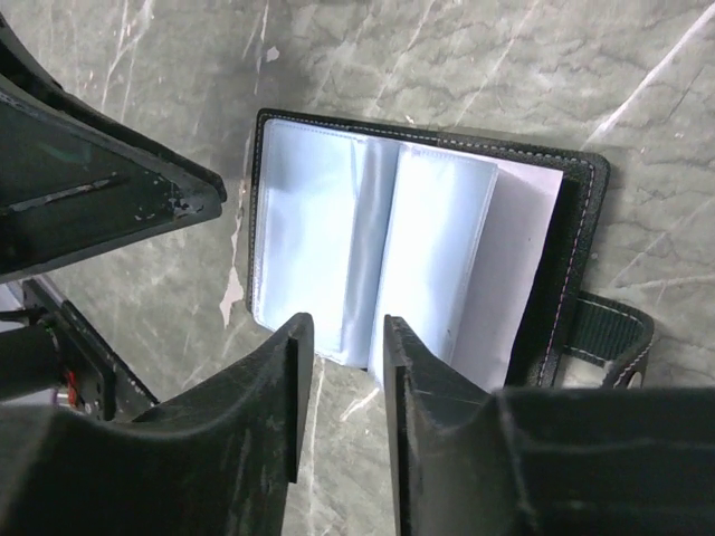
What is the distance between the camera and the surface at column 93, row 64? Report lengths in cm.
35.0 cm.
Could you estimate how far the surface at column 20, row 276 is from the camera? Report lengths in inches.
6.8 in.
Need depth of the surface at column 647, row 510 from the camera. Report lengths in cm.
3.0 cm.
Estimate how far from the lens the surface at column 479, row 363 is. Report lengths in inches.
6.5 in.
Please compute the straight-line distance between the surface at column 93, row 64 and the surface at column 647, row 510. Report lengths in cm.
41.6 cm.
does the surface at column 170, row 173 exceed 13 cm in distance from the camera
Yes.
